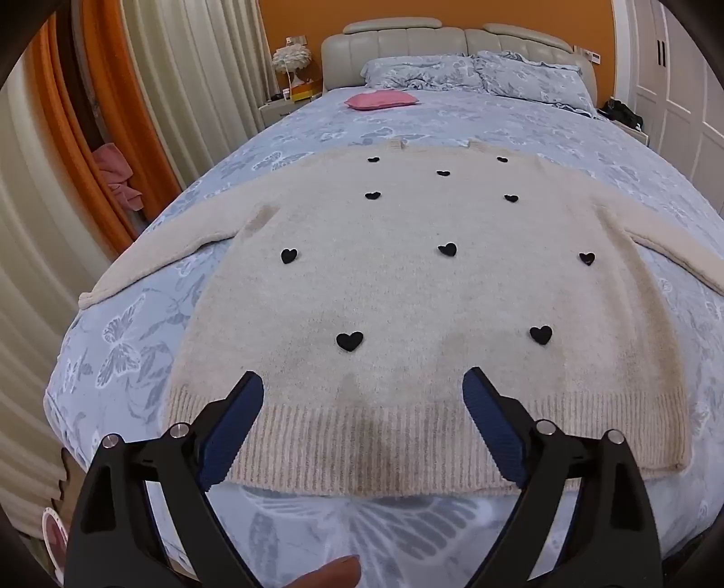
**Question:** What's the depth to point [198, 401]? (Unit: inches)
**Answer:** 7.1

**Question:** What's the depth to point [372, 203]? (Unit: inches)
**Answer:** 13.1

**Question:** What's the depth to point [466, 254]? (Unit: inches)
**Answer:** 9.9

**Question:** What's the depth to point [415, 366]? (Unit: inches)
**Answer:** 7.4

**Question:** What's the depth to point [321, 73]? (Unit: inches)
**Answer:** 59.7

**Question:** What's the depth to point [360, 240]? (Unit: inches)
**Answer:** 11.2

